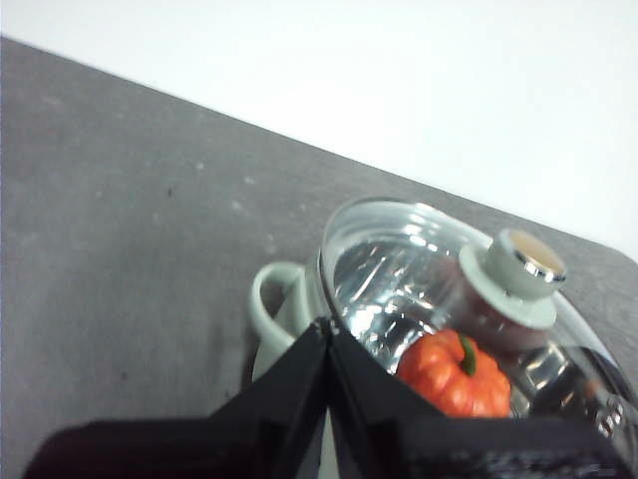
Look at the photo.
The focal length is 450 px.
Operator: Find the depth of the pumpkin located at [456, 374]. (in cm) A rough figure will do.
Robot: 29 cm.
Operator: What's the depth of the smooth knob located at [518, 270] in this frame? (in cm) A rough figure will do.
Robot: 26 cm.
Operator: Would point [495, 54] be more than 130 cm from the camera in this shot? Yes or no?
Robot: No.
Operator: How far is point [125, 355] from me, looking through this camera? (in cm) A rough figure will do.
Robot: 33 cm.
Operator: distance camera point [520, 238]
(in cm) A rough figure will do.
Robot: 28 cm.
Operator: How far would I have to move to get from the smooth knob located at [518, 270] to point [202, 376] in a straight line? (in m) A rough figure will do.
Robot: 0.23 m.
